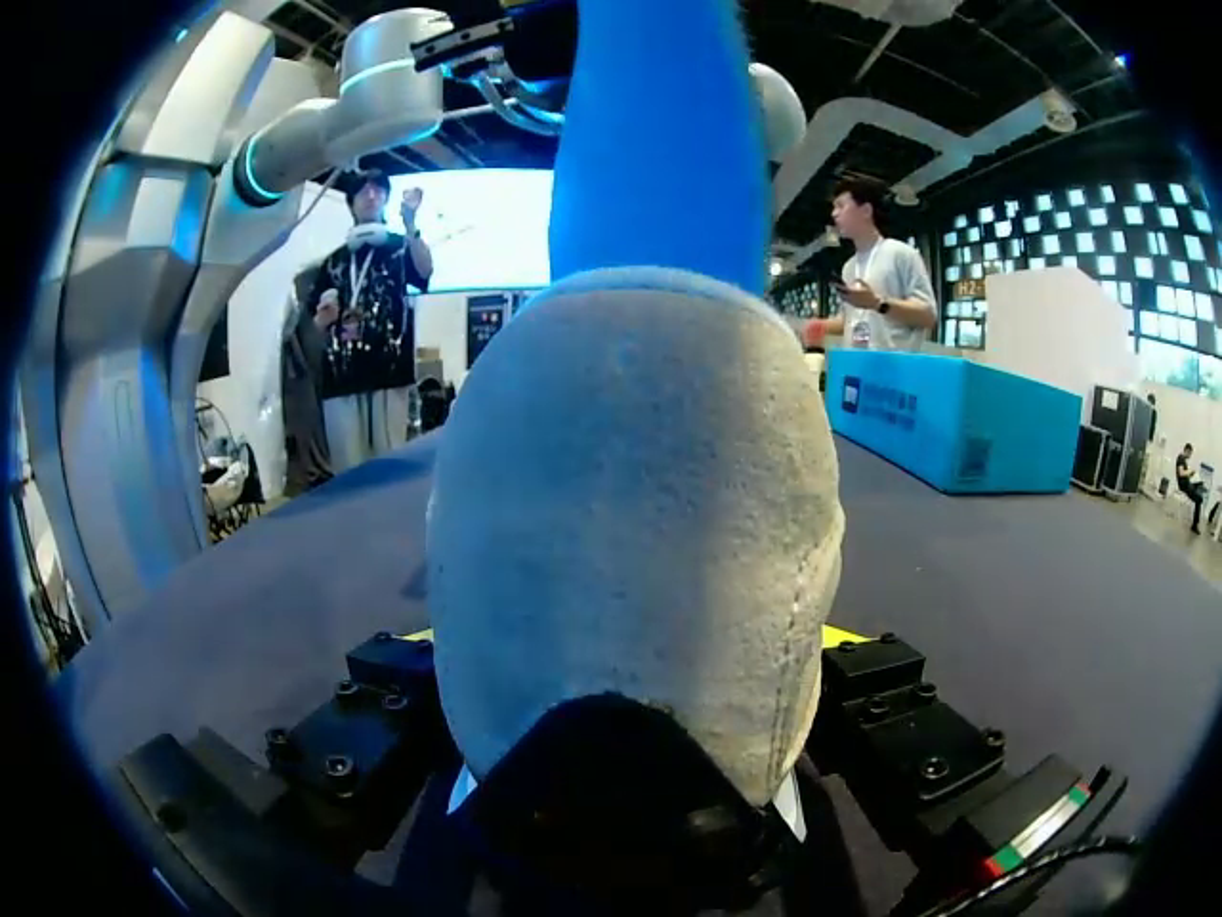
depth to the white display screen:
1.56 m.
